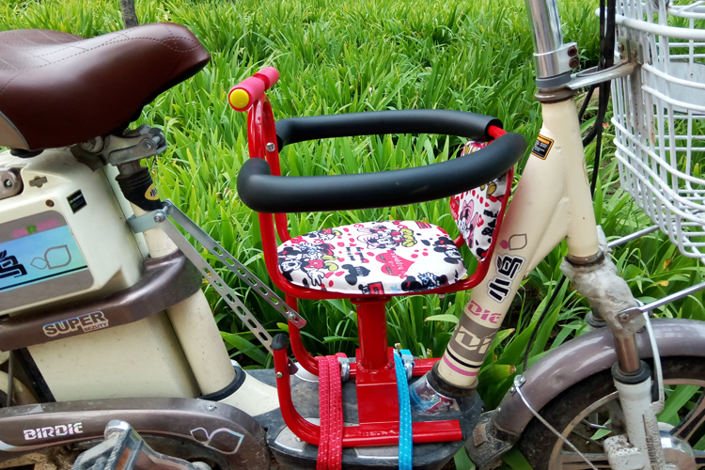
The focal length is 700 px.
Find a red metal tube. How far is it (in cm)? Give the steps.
Position in the image: (288, 404)
Endpoints: (273, 352), (308, 443)
Size in pixels = √((308 - 273)² + (443 - 352)²) = 97 px
Actual size ≈ 15.0 cm
Distance from the camera = focal length · actual size / size in pixels = 700 · 15.0 / 97 = 108.2 cm
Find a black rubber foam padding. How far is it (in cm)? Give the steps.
Position in the image: (376, 183)
Endpoints: (241, 197), (523, 155)
Size in pixels = √((523 - 241)² + (197 - 155)²) = 285 px
Actual size ≈ 33.4 cm
Distance from the camera = focal length · actual size / size in pixels = 700 · 33.4 / 285 = 82.0 cm
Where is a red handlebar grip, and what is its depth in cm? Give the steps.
Position in the image: (252, 88)
Endpoints: (230, 105), (276, 70)
Size in pixels = √((276 - 230)² + (105 - 70)²) = 58 px
Actual size ≈ 7.6 cm
Distance from the camera = focal length · actual size / size in pixels = 700 · 7.6 / 58 = 91.7 cm
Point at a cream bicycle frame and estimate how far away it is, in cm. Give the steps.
Position in the image: (528, 236)
Endpoints: (458, 385), (573, 103)
Size in pixels = √((573 - 458)² + (385 - 103)²) = 305 px
Actual size ≈ 42.1 cm
Distance from the camera = focal length · actual size / size in pixels = 700 · 42.1 / 305 = 96.6 cm
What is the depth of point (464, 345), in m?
1.06
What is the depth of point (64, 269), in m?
0.96
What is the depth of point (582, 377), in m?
1.02
